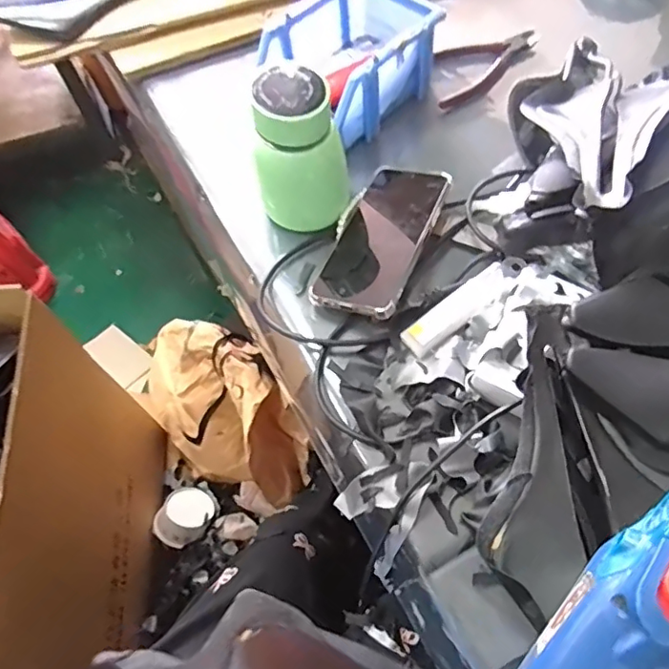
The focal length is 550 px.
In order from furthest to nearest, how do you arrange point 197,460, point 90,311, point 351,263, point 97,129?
point 97,129 > point 90,311 > point 197,460 > point 351,263

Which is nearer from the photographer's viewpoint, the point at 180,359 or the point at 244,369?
the point at 244,369

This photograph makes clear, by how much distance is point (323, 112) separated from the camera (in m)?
0.465

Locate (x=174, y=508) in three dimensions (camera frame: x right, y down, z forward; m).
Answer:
(-0.330, 0.367, 1.152)

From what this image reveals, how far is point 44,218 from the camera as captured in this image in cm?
176.2

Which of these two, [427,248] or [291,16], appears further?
[291,16]

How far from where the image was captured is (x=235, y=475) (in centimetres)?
118.9

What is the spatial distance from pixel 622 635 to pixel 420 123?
620 millimetres

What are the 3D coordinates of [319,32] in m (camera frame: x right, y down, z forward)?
(-0.011, -0.311, 0.627)

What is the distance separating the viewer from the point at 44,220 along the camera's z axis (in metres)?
1.755

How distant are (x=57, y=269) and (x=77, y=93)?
1.825ft

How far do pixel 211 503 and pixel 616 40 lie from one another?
1077 mm

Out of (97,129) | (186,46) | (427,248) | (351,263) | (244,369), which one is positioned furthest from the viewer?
(97,129)

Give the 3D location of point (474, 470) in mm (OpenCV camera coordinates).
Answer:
(106, 103, 394)

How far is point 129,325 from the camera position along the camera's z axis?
1654mm

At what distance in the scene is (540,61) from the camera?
69.8cm

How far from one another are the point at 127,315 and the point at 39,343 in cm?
79.2

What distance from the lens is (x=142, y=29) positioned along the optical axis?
0.700 m

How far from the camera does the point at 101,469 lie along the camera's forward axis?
3.375ft

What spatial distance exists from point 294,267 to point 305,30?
0.268 m

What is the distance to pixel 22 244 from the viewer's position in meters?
1.604

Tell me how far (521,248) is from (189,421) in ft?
2.950

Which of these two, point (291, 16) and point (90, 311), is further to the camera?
point (90, 311)
